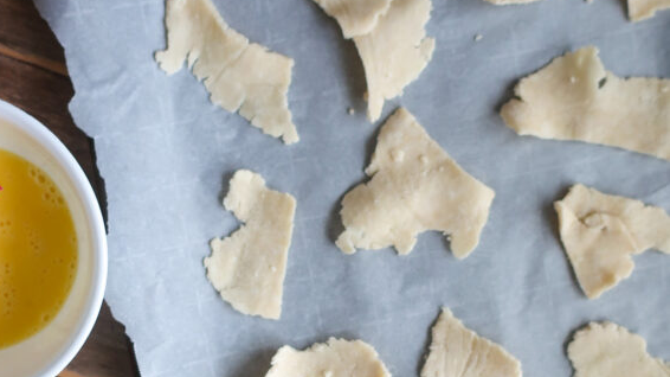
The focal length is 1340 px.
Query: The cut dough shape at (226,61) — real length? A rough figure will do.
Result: About 0.08 m
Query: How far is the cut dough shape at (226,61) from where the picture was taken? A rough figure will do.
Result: About 0.57 m
